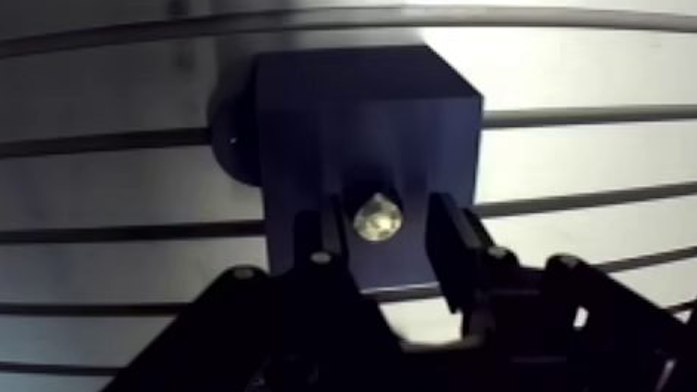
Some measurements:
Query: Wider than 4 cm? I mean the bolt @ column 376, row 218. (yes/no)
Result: No
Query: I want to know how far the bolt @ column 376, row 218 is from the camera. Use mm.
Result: 182 mm
